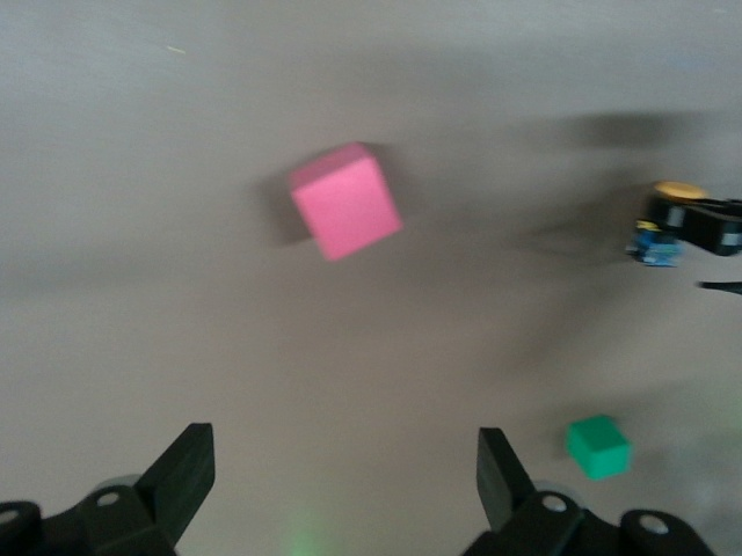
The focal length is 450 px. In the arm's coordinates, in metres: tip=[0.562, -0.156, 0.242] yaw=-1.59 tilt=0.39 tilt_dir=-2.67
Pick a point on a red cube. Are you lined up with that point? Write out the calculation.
Red cube: at (346, 200)
Spot straight below the gripper: (307, 239)
Offset right in the picture ≈ 0.027 m
Offset up in the picture ≈ 0.046 m
Picture right, in the arm's axes = (cos(yaw), sin(yaw)) = (cos(-1.59), sin(-1.59)) = (-0.019, -1.000)
Picture up, in the arm's axes = (-sin(yaw), cos(yaw)) = (1.000, -0.019)
Move = offset right × picture right + offset up × picture up = 0.027 × (-0.019, -1.000) + 0.046 × (1.000, -0.019) = (0.045, -0.028) m
Target = tip + move = (0.562, -0.156) + (0.045, -0.028) = (0.607, -0.184) m
Length of the move = √(0.045² + (-0.028)²) = 0.053 m
Lined up (within 0.02 m)? 0.053 ≥ 0.02, so no
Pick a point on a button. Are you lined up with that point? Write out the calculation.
Button: at (682, 190)
Spot straight below the gripper: (307, 239)
Offset right in the picture ≈ 0.350 m
Offset up in the picture ≈ 0.026 m
Picture right, in the arm's axes = (cos(yaw), sin(yaw)) = (cos(-1.59), sin(-1.59)) = (-0.019, -1.000)
Picture up, in the arm's axes = (-sin(yaw), cos(yaw)) = (1.000, -0.019)
Move = offset right × picture right + offset up × picture up = 0.350 × (-0.019, -1.000) + 0.026 × (1.000, -0.019) = (0.019, -0.350) m
Target = tip + move = (0.562, -0.156) + (0.019, -0.350) = (0.581, -0.506) m
Length of the move = √(0.019² + (-0.350)²) = 0.351 m
Lined up (within 0.02 m)? 0.351 ≥ 0.02, so no
